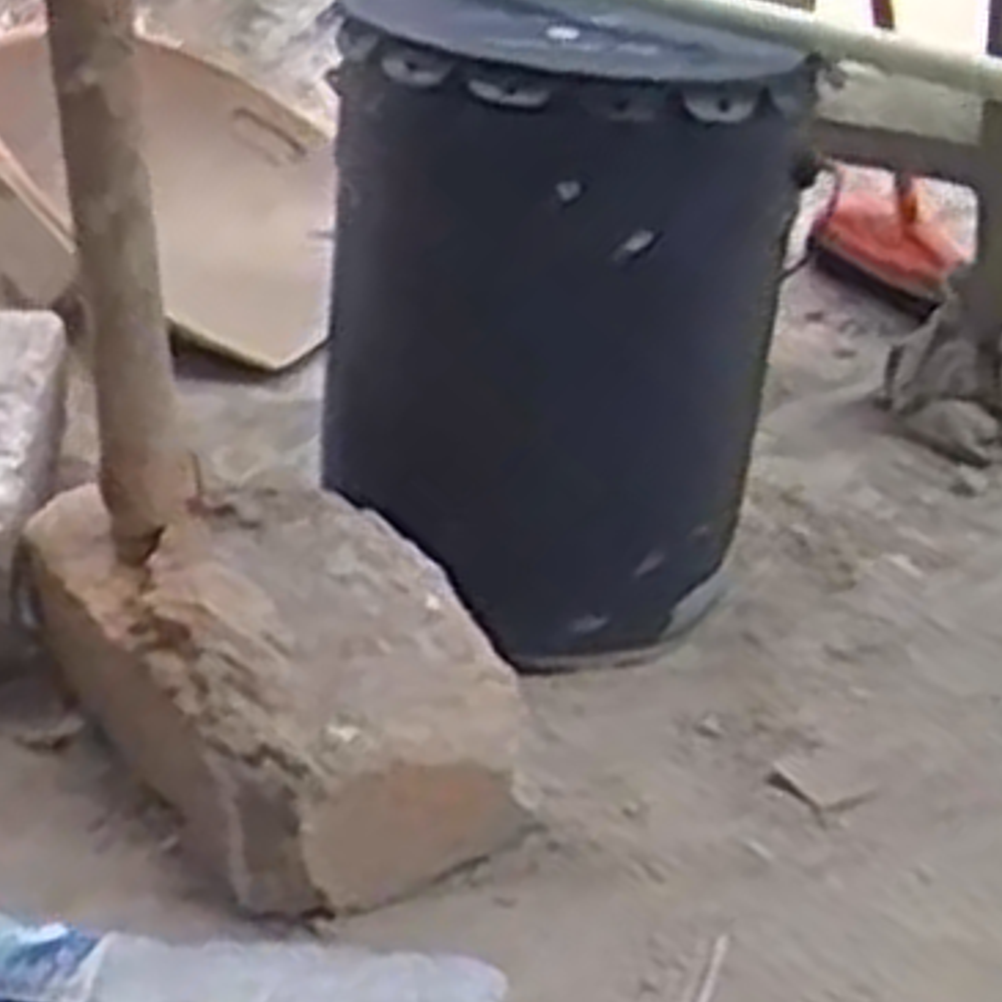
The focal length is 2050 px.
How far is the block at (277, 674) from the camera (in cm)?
111.7
